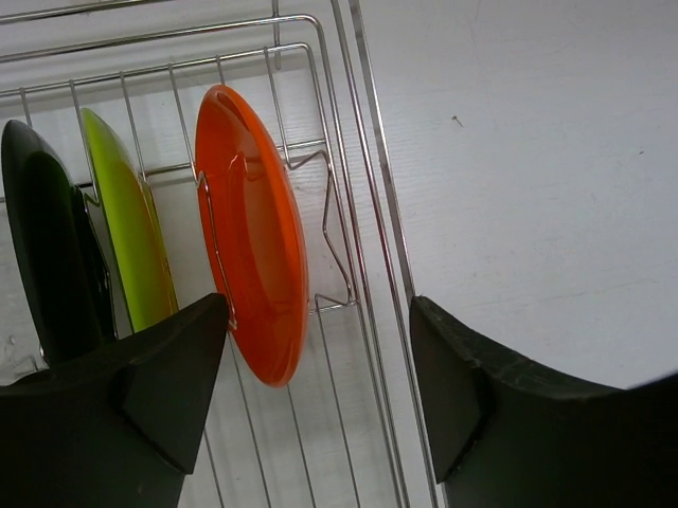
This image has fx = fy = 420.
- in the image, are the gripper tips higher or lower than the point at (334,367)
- The gripper tips are higher in the image.
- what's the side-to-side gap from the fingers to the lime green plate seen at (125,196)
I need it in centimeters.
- Best guess: 7.4 centimeters to the left.
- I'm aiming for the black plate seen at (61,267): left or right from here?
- It's left for the black plate seen at (61,267).
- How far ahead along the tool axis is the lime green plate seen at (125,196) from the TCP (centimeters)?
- About 3.7 centimeters, forward only.
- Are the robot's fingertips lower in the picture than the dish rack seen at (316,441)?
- No.
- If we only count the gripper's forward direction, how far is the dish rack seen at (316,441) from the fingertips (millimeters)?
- Approximately 7 millimeters.
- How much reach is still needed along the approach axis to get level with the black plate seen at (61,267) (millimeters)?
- Something like 21 millimeters.
